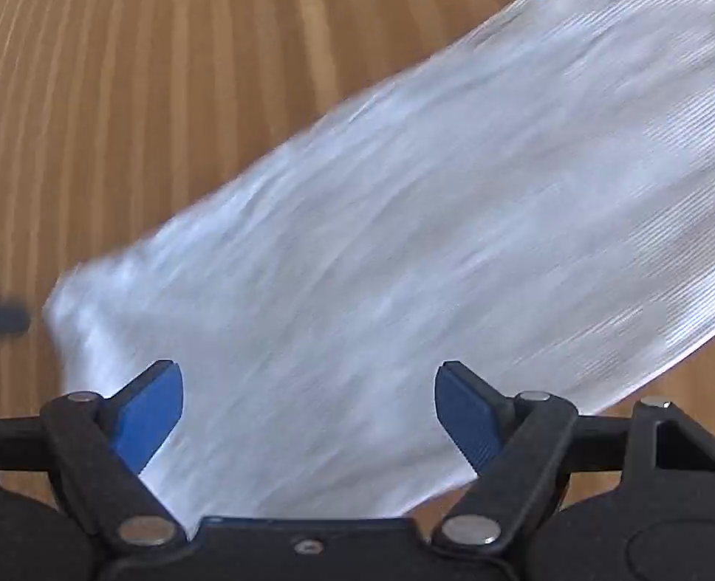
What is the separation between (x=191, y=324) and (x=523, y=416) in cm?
17.4

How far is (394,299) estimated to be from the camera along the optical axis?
208 mm

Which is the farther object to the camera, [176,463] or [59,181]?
[59,181]

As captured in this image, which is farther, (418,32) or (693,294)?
(418,32)

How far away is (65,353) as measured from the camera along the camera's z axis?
0.255m

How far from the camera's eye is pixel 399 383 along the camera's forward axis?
0.200 m

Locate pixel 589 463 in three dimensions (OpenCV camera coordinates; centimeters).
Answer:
(4.3, 3.2, 9.0)

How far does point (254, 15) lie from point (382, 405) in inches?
8.57

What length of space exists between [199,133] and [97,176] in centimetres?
7.2

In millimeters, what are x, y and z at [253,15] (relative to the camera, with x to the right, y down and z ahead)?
(-55, -152, 272)

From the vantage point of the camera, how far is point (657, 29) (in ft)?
0.648

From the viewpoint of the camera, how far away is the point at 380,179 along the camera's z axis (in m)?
0.222

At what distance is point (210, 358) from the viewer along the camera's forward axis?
228 millimetres

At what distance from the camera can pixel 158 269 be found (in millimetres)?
249

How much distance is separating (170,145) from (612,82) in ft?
0.714

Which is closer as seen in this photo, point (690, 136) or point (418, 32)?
point (690, 136)

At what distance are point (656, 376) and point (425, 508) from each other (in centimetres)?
9.4

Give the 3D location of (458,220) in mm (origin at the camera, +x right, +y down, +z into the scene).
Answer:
(39, -27, 208)

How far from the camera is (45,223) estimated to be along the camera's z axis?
289mm

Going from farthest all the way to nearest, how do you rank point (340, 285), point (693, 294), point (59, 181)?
point (59, 181), point (340, 285), point (693, 294)

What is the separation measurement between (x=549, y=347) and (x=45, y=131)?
33.0cm

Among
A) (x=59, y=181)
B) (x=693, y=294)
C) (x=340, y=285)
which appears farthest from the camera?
(x=59, y=181)

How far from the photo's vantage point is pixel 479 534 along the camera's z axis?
59 mm
